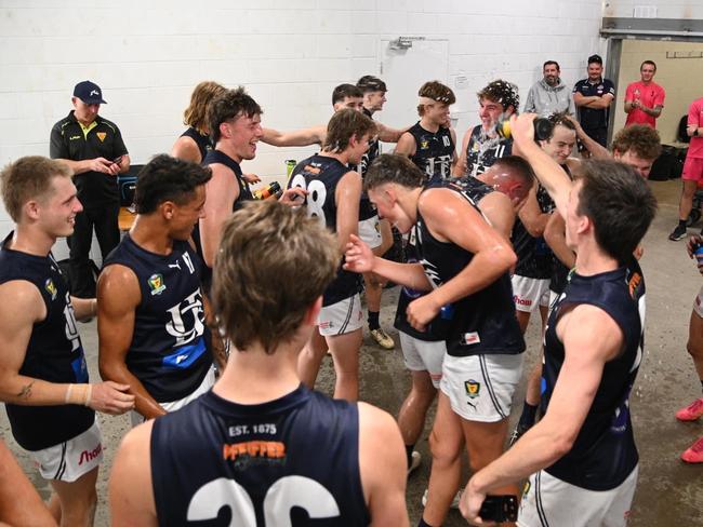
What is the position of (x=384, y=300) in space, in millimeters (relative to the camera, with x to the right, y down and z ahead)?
(309, 349, 5613)

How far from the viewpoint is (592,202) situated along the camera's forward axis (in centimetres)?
183

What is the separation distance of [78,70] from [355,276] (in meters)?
3.68

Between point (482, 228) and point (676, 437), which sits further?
point (676, 437)

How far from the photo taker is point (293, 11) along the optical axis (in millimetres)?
6215

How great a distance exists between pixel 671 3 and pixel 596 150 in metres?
5.28

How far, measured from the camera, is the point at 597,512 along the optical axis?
1.99 meters

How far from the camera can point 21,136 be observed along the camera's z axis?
538 cm

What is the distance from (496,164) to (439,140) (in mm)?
2231

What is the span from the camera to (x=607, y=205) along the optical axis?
181 centimetres

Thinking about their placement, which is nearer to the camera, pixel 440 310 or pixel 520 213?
pixel 440 310

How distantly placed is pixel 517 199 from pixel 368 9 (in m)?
4.16

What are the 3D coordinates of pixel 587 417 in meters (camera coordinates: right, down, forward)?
(0.76, 0.49, 1.92)

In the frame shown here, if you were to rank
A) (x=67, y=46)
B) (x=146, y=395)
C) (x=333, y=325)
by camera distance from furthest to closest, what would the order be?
(x=67, y=46) > (x=333, y=325) > (x=146, y=395)

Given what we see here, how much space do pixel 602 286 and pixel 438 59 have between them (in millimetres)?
6184

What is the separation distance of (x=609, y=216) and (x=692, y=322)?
2173 millimetres

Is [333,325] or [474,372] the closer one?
[474,372]

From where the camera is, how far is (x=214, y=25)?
5.89 m

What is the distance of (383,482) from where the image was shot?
4.07 ft

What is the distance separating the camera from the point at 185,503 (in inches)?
48.4

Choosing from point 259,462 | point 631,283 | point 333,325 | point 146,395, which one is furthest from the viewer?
point 333,325

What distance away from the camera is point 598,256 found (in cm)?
187

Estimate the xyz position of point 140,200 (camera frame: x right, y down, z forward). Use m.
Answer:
(-0.82, -0.25, 2.32)
